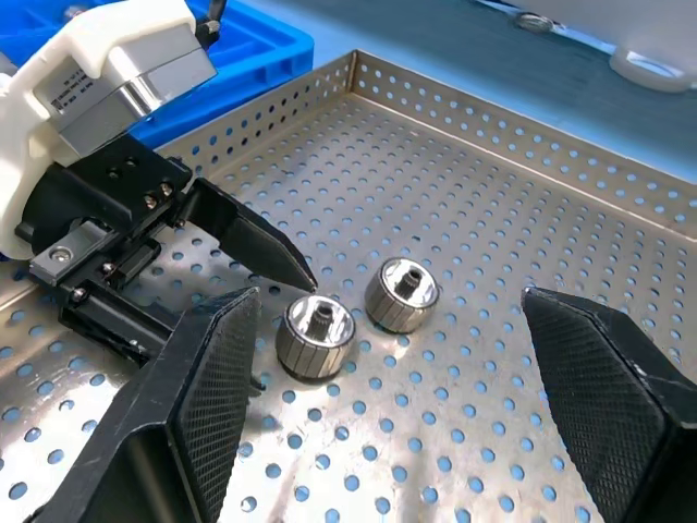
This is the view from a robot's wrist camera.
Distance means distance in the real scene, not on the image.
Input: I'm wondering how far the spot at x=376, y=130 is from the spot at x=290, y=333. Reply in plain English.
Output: I get 230 mm.
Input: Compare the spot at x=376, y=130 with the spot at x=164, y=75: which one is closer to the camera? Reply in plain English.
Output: The spot at x=164, y=75 sits closer.
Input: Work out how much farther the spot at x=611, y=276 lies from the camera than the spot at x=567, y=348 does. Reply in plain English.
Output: The spot at x=611, y=276 sits 201 mm further back.
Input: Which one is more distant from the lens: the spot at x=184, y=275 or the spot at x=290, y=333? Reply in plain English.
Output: the spot at x=184, y=275
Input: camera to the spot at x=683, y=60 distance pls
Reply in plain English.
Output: It's 494 mm away.
